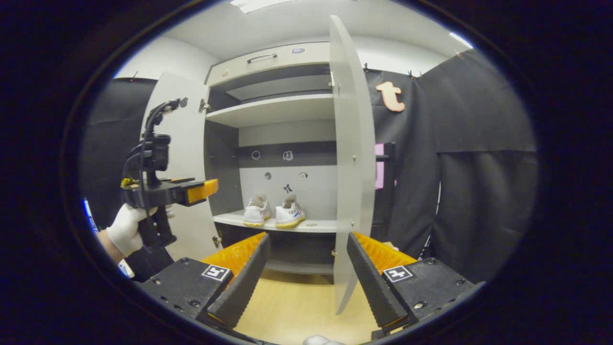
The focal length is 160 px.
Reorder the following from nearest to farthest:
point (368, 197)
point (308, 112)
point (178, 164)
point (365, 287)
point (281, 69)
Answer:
point (365, 287) → point (368, 197) → point (178, 164) → point (281, 69) → point (308, 112)

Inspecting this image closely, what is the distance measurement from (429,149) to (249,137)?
1.157m

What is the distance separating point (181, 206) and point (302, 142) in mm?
565

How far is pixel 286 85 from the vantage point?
55.3 centimetres

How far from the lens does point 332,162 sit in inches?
26.22

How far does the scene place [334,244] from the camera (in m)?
0.640

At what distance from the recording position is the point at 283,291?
1.429 ft

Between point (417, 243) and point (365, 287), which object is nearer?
point (365, 287)

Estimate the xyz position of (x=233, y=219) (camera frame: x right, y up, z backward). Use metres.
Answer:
(-0.269, -0.180, -0.495)

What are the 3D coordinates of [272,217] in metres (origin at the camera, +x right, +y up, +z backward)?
(-0.137, -0.182, -0.564)

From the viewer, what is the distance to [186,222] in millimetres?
353

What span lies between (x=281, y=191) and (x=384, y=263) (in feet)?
2.167

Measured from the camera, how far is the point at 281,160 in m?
0.698

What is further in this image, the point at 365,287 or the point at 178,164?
the point at 178,164

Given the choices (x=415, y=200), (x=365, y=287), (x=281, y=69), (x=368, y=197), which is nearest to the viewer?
(x=365, y=287)

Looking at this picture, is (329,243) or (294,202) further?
(329,243)

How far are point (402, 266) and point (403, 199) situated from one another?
1.049 m

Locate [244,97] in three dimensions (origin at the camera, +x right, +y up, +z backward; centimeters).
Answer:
(-32.1, 45.3, -63.7)

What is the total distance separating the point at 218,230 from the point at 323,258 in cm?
44.1

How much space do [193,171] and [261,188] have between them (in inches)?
14.36

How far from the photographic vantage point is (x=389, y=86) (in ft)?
2.733

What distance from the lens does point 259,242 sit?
0.411 feet

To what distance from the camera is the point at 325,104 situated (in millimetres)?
465
